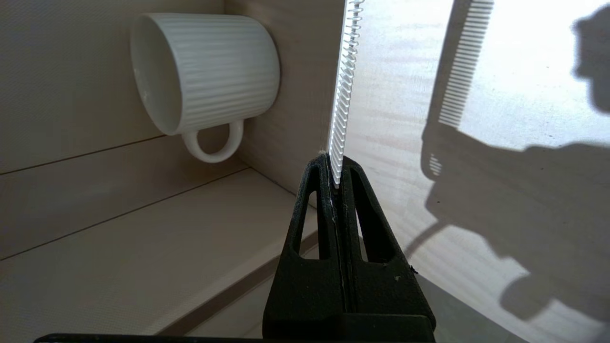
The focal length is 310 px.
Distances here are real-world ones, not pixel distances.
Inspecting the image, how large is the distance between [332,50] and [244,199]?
0.529 feet

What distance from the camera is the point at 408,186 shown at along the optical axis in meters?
0.224

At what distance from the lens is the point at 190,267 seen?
0.229 m

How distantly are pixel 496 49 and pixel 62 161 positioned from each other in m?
0.324

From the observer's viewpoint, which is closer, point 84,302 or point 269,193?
point 84,302

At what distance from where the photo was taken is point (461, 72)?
17.8cm

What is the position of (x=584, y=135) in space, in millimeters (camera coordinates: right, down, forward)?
(133, -18, 150)

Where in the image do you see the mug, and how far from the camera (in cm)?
(205, 71), 22.7 cm

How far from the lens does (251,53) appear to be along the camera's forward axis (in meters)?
0.256

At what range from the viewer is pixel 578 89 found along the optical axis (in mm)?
146

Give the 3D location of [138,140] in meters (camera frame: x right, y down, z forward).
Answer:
(-0.163, -0.032, 0.299)

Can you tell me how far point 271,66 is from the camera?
0.883 feet

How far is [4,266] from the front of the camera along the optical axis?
215mm

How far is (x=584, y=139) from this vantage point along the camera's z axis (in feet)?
0.493

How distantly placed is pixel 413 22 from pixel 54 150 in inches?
11.37

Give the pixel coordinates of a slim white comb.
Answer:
(343, 90)

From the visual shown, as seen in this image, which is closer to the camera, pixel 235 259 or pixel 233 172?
pixel 235 259

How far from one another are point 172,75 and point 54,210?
145mm

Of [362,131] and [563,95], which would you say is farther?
[362,131]
